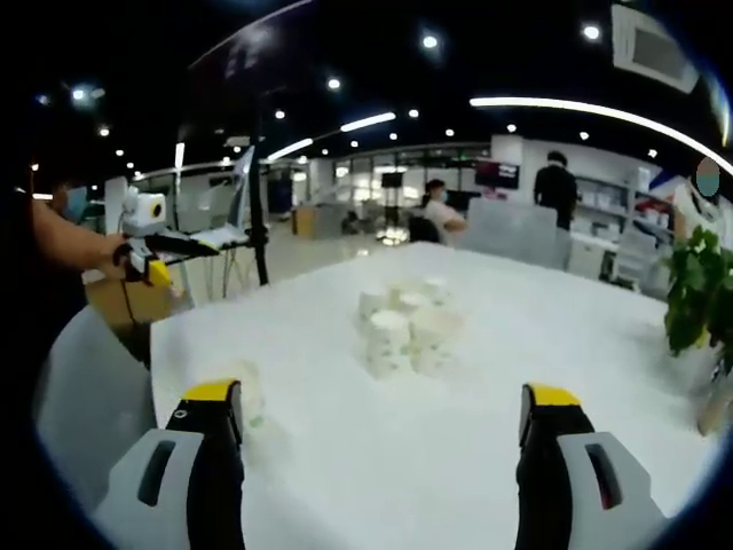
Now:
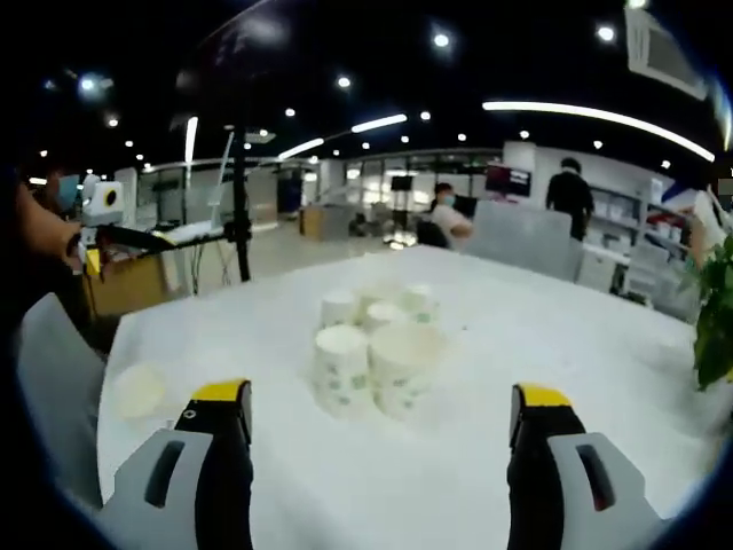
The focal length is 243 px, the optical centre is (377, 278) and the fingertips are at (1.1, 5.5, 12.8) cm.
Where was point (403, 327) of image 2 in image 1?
[429, 309]
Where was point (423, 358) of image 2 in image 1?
[446, 331]
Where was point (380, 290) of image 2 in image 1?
[405, 283]
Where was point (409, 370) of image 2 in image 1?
[439, 338]
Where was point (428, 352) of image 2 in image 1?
[449, 328]
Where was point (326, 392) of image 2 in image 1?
[379, 362]
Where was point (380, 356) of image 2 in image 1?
[420, 329]
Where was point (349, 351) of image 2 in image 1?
[398, 327]
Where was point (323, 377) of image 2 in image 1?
[377, 350]
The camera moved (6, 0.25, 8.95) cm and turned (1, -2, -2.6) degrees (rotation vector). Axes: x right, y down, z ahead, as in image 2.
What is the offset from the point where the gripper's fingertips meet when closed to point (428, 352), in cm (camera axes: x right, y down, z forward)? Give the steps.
Match in image 1: (449, 328)
Lens distortion: too large to triangulate
Depth by eye ≈ 22.1 cm
Right of the camera ≈ 4.8 cm
Down from the camera ≈ 7.1 cm
From the fingertips = (right, down, depth) − fingertips = (4.8, 7.1, 22.1) − (1.1, 5.5, 12.8) = (3.7, 1.6, 9.3) cm
Between the fingers? no
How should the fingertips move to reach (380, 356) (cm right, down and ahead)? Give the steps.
Match in image 1: (420, 329)
Lens distortion: small
Corrected for the turn = (420, 329) rotated by (-1, 2, 2.6) degrees = (427, 336)
Shift in x = 427 − 380 = 47 px
Pixels from centre = 427 − 377 = 50 px
Depth = (focal length × move right − pixels from centre × move ahead) ÷ shift = (243 × 6 − 50 × 8.95) ÷ 47 = (1458 − 447.5) ÷ 47 = 1010.5 ÷ 47 = 21.5 cm
Right of the camera ≈ 0.3 cm
Down from the camera ≈ 7.2 cm
From the fingertips = (right, down, depth) − fingertips = (0.3, 7.2, 21.5) − (1.1, 5.5, 12.8) = (-0.8, 1.7, 8.7) cm
Between the fingers? no
